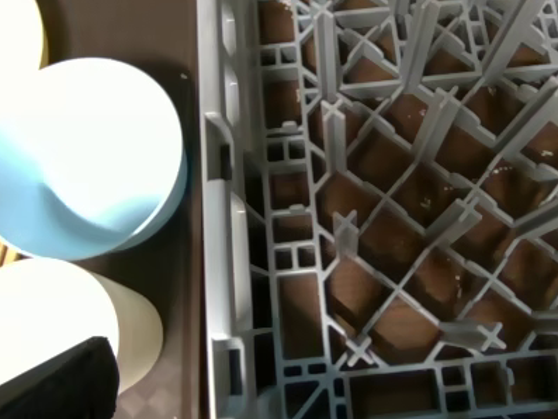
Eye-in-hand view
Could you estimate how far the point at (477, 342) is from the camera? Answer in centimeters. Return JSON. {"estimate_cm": 24.1}
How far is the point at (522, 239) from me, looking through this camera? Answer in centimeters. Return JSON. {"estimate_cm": 25.3}
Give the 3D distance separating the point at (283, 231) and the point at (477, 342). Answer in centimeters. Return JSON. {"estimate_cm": 12.7}
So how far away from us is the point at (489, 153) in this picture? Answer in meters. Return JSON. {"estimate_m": 0.274}
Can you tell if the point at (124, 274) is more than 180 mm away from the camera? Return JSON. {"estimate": true}
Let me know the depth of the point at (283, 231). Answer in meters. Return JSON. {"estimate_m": 0.275}
